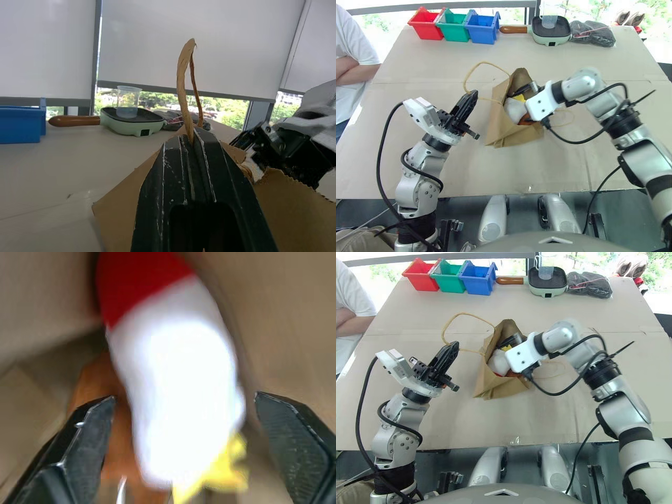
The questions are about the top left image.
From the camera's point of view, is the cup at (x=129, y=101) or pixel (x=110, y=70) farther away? pixel (x=110, y=70)
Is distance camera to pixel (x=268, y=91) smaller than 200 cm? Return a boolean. True
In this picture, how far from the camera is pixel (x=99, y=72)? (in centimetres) 77.8
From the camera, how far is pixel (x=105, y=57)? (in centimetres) 77.1
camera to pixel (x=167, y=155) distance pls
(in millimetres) 71
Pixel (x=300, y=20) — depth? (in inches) 44.8
